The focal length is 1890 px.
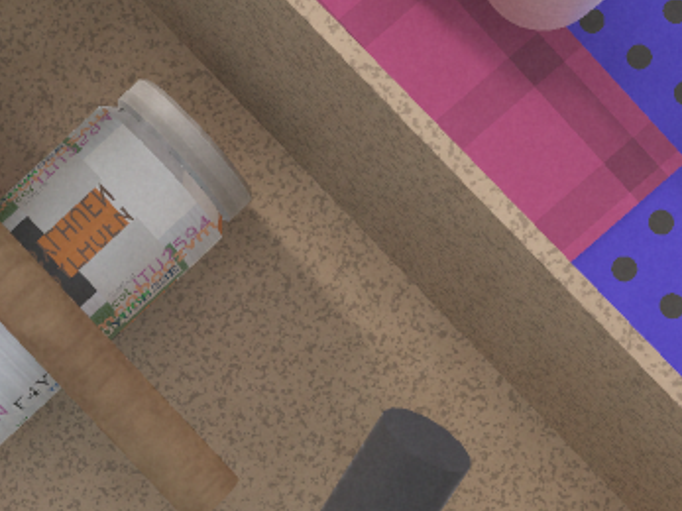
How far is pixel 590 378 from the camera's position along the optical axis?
2.014 feet

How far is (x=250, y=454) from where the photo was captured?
74.9cm

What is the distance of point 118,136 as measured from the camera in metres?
0.70

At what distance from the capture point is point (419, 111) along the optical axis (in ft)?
1.80
